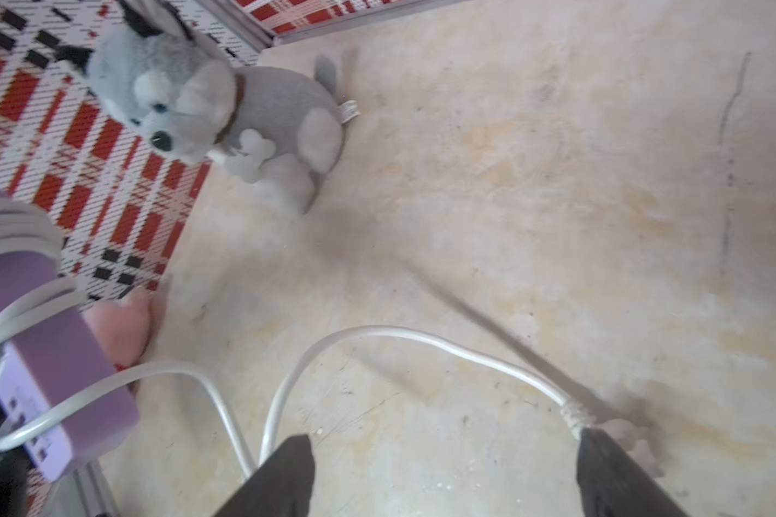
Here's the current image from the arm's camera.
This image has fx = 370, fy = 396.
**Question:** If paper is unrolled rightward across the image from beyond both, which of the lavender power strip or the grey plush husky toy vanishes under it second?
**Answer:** The grey plush husky toy.

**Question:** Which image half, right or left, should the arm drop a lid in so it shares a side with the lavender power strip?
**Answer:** Left.

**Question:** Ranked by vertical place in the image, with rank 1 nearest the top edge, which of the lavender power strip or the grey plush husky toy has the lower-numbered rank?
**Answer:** The grey plush husky toy.

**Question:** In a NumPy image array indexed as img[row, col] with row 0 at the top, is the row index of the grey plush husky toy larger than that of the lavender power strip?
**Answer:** No.

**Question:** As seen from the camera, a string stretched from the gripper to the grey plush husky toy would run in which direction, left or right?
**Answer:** Left.

